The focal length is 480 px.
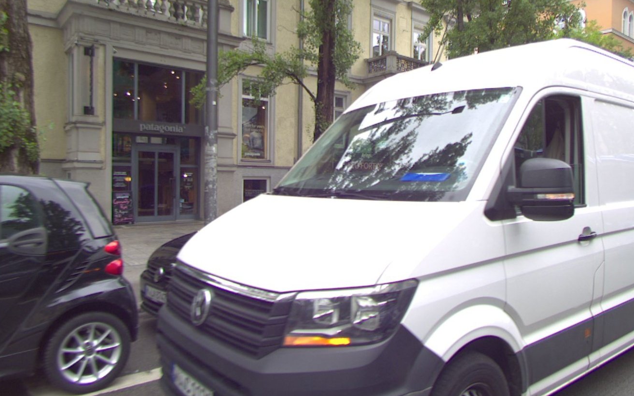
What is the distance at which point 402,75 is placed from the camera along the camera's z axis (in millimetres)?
3816

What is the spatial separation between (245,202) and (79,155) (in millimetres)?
11085

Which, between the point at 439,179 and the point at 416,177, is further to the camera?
the point at 416,177

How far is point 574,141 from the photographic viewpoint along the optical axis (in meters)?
3.16

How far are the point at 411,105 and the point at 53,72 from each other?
44.9 feet

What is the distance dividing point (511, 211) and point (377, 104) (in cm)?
155

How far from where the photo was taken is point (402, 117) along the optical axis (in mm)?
4333

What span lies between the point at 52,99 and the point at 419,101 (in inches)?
540

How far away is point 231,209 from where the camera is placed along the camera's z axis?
3266 mm

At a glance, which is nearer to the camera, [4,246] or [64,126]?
[4,246]

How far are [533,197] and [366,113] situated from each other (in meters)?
1.78

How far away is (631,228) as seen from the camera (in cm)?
342

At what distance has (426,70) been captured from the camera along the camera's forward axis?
3524 millimetres

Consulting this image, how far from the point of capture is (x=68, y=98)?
1402cm

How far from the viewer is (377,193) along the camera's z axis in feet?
8.24

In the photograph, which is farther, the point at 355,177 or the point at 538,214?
the point at 355,177

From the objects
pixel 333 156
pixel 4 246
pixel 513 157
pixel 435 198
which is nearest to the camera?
pixel 435 198

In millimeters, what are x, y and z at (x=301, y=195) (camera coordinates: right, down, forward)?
(-86, -14, 2907)

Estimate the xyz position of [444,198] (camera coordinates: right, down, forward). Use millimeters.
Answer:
(621, -2, 2298)

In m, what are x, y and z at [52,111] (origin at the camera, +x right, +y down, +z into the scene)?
(-7.47, -2.38, 13.89)

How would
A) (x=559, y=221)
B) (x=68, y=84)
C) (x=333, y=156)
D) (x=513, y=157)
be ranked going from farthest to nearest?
(x=68, y=84), (x=333, y=156), (x=559, y=221), (x=513, y=157)

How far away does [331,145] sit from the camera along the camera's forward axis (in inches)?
155

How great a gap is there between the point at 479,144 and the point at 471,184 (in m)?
0.25
